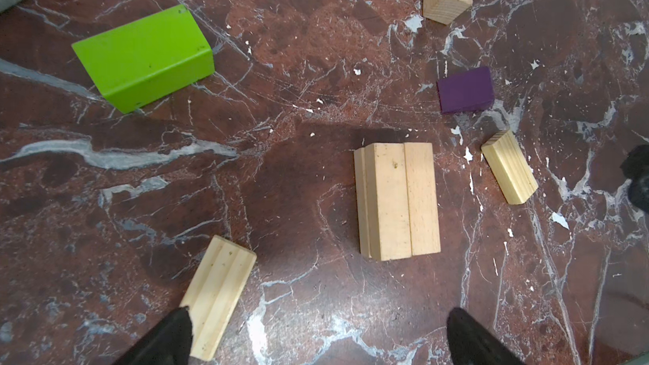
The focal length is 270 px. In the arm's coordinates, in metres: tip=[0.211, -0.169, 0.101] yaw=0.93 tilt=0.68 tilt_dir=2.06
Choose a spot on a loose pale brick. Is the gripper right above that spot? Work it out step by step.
Loose pale brick: at (216, 297)
Where the gripper would land: (273, 272)
Gap right in the image: about -0.036 m
Gap up in the image: about -0.008 m
Image right, in the arm's axes = (cos(yaw), sin(yaw)) = (cos(0.93), sin(0.93)) = (0.598, 0.802)
Image up, in the arm's axes = (-sin(yaw), cos(yaw)) = (-0.802, 0.598)
Move = gap right * image right + gap up * image up = -0.036 * (0.598, 0.802) + (-0.008) * (-0.802, 0.598) = (-0.015, -0.034) m
Goal = tip + move = (0.211, -0.169) + (-0.015, -0.034) = (0.196, -0.203) m
Distance to move = sqrt((-0.015)^2 + (-0.034)^2) = 0.037 m
Lined up (within 0.02 m)? 0.037 >= 0.02, so no
